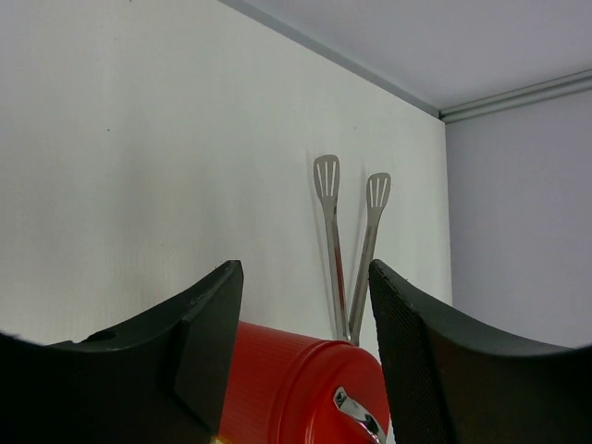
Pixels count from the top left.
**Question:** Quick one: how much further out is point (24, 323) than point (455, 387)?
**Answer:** 19.3 centimetres

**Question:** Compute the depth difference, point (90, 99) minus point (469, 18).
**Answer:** -16.4 centimetres

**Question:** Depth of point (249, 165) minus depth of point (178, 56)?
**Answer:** 5.6 centimetres

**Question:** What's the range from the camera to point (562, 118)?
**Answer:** 68.8 centimetres

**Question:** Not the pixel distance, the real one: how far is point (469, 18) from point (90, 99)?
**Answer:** 45.3 centimetres

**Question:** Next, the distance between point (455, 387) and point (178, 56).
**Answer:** 37.9 centimetres

